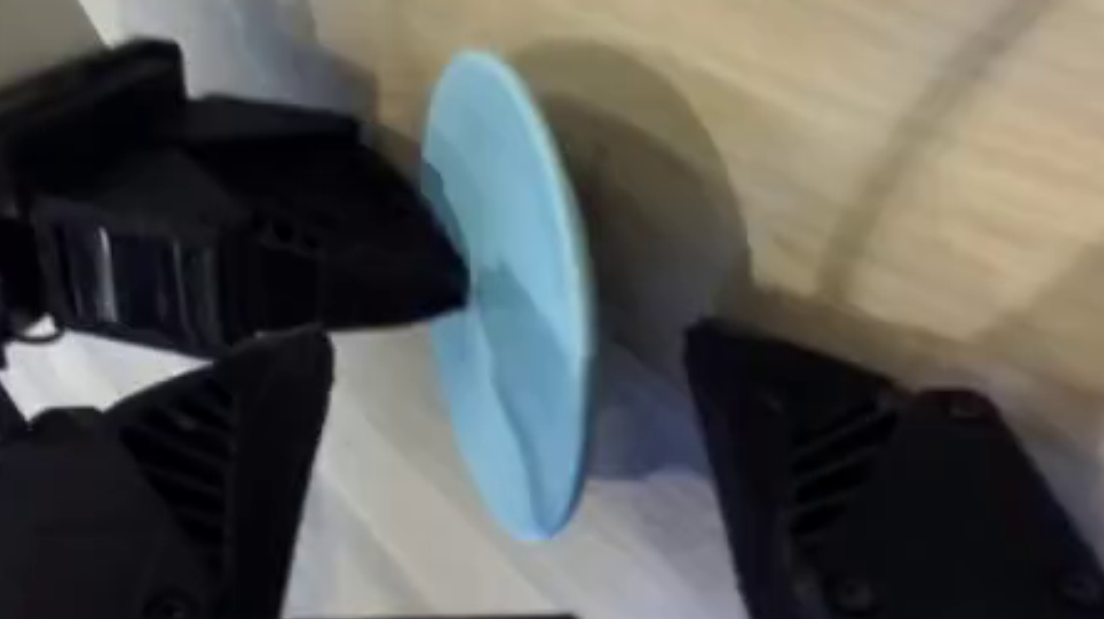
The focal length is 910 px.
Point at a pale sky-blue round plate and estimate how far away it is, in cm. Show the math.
Location: (516, 342)
Edge pixels: (496, 58), (526, 537)
Span in pixels = √((526 - 496)² + (537 - 58)²) = 480 px
Real span ≈ 11.0 cm
Depth = focal length · real span / span in pixels = 910 · 11.0 / 480 = 20.9 cm
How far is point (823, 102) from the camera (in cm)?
17.7
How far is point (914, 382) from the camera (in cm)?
17.6
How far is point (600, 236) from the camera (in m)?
0.225
